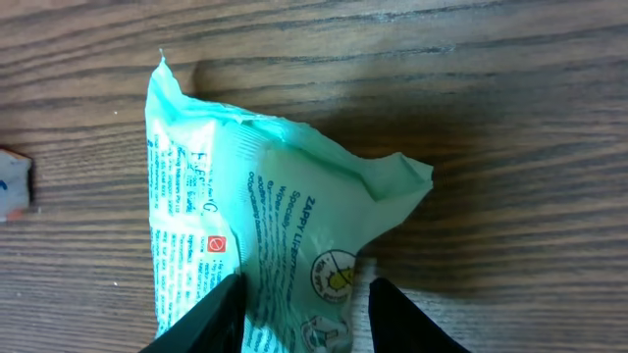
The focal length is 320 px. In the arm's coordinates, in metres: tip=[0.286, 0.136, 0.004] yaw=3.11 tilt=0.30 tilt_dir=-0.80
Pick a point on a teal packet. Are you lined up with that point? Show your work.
Teal packet: at (271, 205)
Where the gripper would land: (320, 267)
Gap right in the picture ≈ -0.007 m
Gap up in the picture ≈ 0.031 m
Picture right, in the arm's axes = (cos(yaw), sin(yaw)) = (cos(3.11), sin(3.11)) = (-1.000, 0.032)
Picture up, in the arm's axes = (-sin(yaw), cos(yaw)) = (-0.032, -1.000)
Move = gap right × picture right + gap up × picture up = -0.007 × (-1.000, 0.032) + 0.031 × (-0.032, -1.000) = (0.006, -0.031) m
Target = tip + move = (0.286, 0.136) + (0.006, -0.031) = (0.292, 0.105) m
Length of the move = √(0.006² + (-0.031)²) = 0.032 m
Lined up (within 0.02 m)? 0.032 ≥ 0.02, so no
